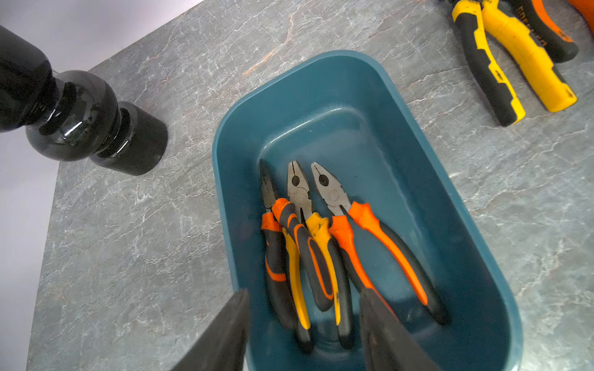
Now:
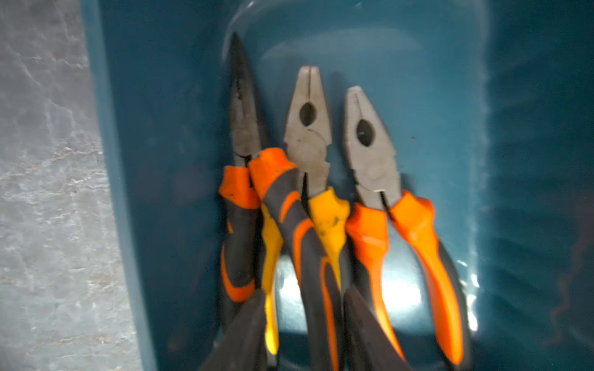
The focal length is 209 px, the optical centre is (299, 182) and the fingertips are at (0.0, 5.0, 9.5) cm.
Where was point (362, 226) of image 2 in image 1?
[334, 225]
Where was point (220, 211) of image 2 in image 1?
[263, 241]
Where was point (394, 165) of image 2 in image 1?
[342, 190]
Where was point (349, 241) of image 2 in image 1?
[333, 238]
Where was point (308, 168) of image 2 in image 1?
[301, 205]
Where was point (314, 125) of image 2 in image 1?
[299, 184]
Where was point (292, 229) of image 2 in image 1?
[292, 228]
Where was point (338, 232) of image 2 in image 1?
[324, 232]
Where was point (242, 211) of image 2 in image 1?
[272, 232]
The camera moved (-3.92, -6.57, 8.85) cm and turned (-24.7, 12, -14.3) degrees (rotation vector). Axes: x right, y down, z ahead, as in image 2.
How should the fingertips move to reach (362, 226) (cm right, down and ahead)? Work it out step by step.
Match in image 1: (334, 225)
Lens distortion: small
With the camera's turn undone = (334, 225) rotated by (24.7, -12, 14.3) degrees = (289, 136)
Shift in y = 136 - 226 = -90 px
Pixels from centre = 136 - 182 = -46 px
Depth = (focal length × move down - pixels from centre × move ahead) / shift = (209 × (-6.57) - (-46) × 8.85) / (-90) = (-1373.13 - (-407.1)) / (-90) = -966.03 / (-90) = 10.7 cm
Right of the camera ≈ 3.2 cm
Down from the camera ≈ 2.1 cm
Offset = (right, down, depth) - fingertips = (3.2, 2.1, 10.7) - (0.0, 5.0, 9.5) = (3.2, -2.9, 1.2) cm
Between the fingers? no
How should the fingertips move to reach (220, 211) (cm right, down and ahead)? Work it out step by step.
Match in image 1: (263, 241)
Lens distortion: small
With the camera's turn undone = (263, 241) rotated by (24.7, -12, 14.3) degrees = (214, 134)
Shift in y = 134 - 211 = -77 px
Pixels from centre = 134 - 182 = -48 px
Depth = (focal length × move down - pixels from centre × move ahead) / shift = (209 × (-6.57) - (-48) × 8.85) / (-77) = (-1373.13 - (-424.8)) / (-77) = -948.33 / (-77) = 12.3 cm
Right of the camera = (x - centre x) × depth / focal length = (220 - 299) × 12.3 / 209 = -4.6 cm
Down from the camera = (y - centre y) × depth / focal length = (211 - 182) × 12.3 / 209 = 1.7 cm
Offset = (right, down, depth) - fingertips = (-4.6, 1.7, 12.3) - (0.0, 5.0, 9.5) = (-4.6, -3.3, 2.8) cm
Between the fingers? no
